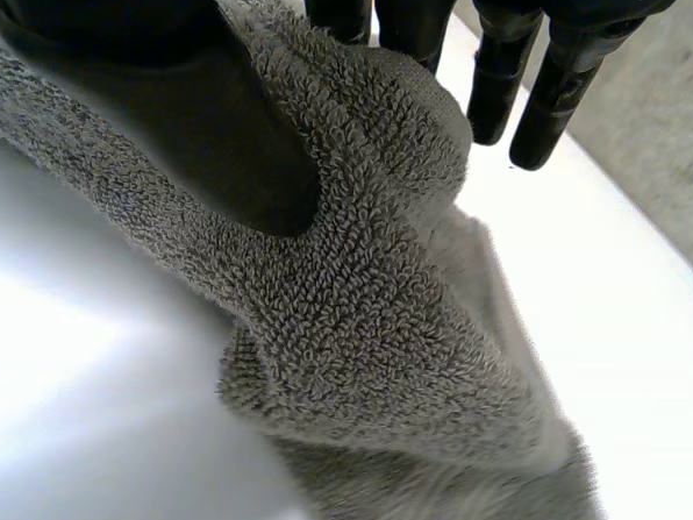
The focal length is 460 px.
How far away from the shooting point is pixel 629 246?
0.523 meters

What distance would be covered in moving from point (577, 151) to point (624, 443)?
1.384ft

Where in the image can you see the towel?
(365, 336)

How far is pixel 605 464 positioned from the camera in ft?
1.042

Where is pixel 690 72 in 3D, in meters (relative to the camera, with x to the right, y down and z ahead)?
(0.409, -0.223, 0.540)

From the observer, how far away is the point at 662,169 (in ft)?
1.885

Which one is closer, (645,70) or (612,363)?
(612,363)

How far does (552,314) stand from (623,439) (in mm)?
105

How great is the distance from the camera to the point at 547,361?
35.1 centimetres

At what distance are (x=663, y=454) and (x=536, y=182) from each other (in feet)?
0.952

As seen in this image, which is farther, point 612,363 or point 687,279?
point 687,279

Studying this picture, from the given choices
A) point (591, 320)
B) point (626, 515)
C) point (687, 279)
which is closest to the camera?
point (626, 515)

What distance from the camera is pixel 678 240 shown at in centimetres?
57.3

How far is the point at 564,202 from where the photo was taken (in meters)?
0.511

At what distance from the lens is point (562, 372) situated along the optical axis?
1.151 ft

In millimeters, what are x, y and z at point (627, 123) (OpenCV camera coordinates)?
(369, -179, 597)

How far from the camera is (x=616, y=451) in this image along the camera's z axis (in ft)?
1.073

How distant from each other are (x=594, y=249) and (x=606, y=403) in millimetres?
189
